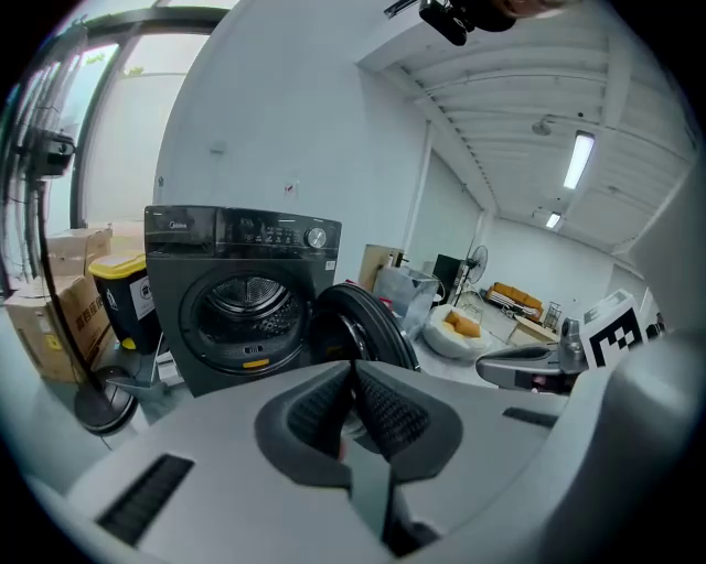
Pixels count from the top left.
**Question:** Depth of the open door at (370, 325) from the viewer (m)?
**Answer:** 0.33 metres.

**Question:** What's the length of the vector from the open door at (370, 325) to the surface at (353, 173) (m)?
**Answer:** 1.46 metres.

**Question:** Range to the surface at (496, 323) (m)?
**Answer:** 3.08 metres.

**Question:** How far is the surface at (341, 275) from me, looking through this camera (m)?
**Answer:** 1.68 metres.

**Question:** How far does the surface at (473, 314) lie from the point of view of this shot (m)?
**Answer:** 2.49 metres.

